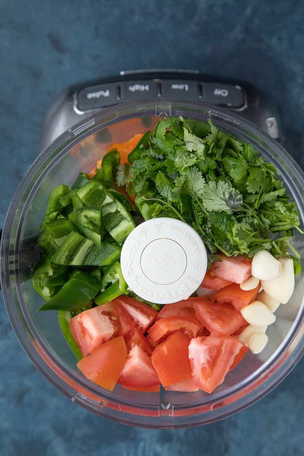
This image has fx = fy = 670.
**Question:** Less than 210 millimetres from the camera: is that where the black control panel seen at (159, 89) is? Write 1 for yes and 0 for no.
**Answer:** 0

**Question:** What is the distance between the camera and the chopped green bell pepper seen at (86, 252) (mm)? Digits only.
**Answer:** 439

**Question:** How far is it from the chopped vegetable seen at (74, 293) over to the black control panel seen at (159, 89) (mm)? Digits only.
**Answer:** 164

